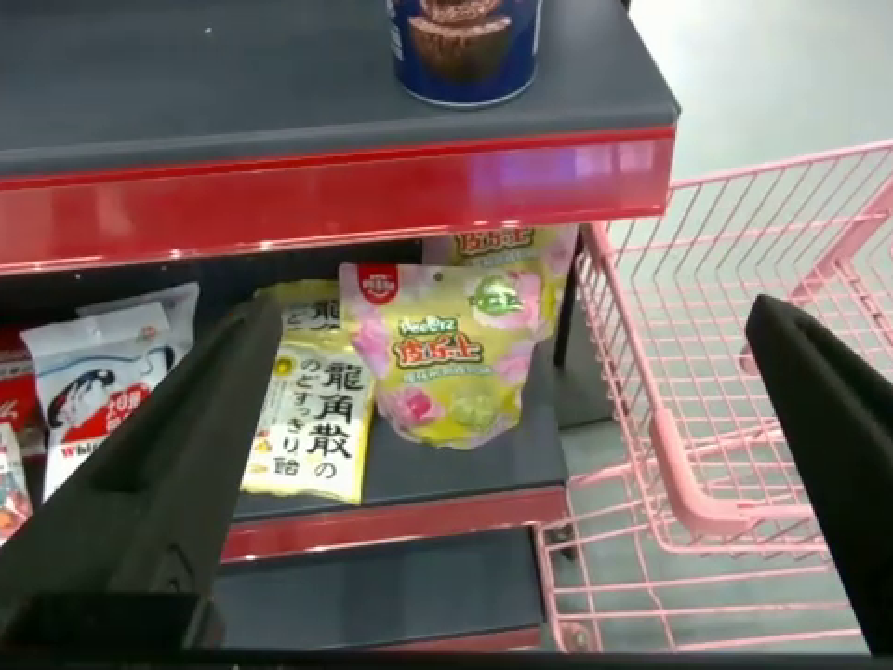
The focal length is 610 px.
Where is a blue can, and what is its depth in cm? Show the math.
Location: (464, 40)
Endpoints: (395, 53), (534, 53)
Span in pixels = 534 − 395 = 139 px
True span ≈ 5.9 cm
Distance = focal length × true span ÷ span in pixels = 610 × 5.9 ÷ 139 = 25.9 cm
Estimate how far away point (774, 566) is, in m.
1.045
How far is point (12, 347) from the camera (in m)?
0.691
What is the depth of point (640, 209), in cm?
28.1
